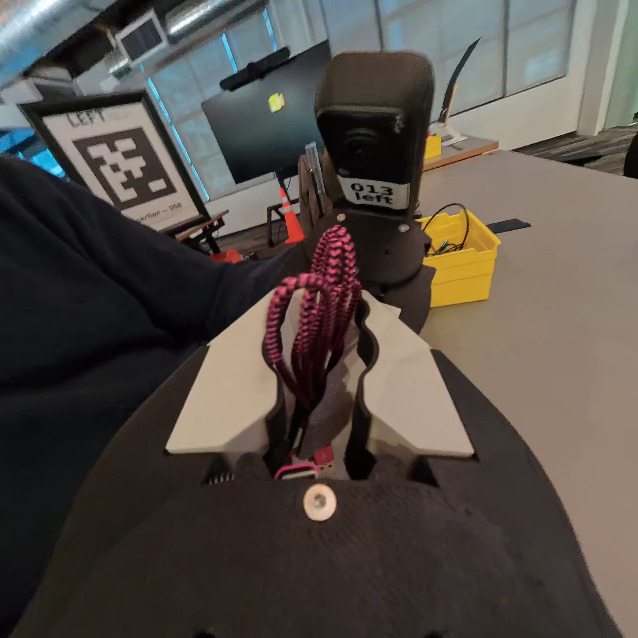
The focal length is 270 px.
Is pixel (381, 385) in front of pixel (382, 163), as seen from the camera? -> Yes.
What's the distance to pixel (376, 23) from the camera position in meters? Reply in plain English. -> The distance between the lens and pixel (376, 23) is 3.69 m.
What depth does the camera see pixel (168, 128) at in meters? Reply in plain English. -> Pixel (168, 128) appears at a camera distance of 4.66 m.
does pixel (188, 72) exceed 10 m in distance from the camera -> No.
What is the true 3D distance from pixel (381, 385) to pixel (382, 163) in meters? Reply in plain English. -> Measured point to point, pixel (381, 385) and pixel (382, 163) are 0.10 m apart.
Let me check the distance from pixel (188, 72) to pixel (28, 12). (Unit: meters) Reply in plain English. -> From pixel (188, 72) to pixel (28, 12) it is 2.01 m.
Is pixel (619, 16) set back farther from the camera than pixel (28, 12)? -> Yes.
